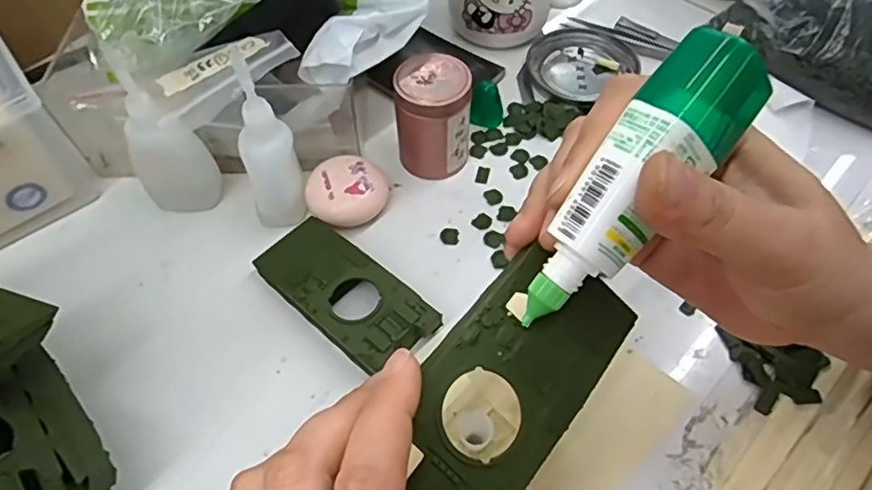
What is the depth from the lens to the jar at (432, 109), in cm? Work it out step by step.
Edges: (432, 52), (432, 180)
Actual size parallel to the image plane ≈ 7.8 cm
Size in pixels = 180 − 52 = 128 px
Focal length ≈ 610 px
Depth = focal length × actual size / size in pixels = 610 × 7.8 / 128 = 37.2 cm
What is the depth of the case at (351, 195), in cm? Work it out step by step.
Edges: (304, 191), (389, 191)
Actual size parallel to the image plane ≈ 5.1 cm
Size in pixels = 389 − 304 = 85 px
Depth = focal length × actual size / size in pixels = 610 × 5.1 / 85 = 36.6 cm
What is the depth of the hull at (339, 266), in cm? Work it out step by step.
Edges: (281, 238), (410, 348)
Actual size parallel to the image plane ≈ 9.2 cm
Size in pixels = √((410 − 281)² + (348 − 238)²) = 170 px
Depth = focal length × actual size / size in pixels = 610 × 9.2 / 170 = 33.0 cm
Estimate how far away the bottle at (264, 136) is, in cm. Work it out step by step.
Edges: (236, 45), (281, 227)
Actual size parallel to the image plane ≈ 10.2 cm
Size in pixels = √((281 − 236)² + (227 − 45)²) = 187 px
Depth = focal length × actual size / size in pixels = 610 × 10.2 / 187 = 33.3 cm
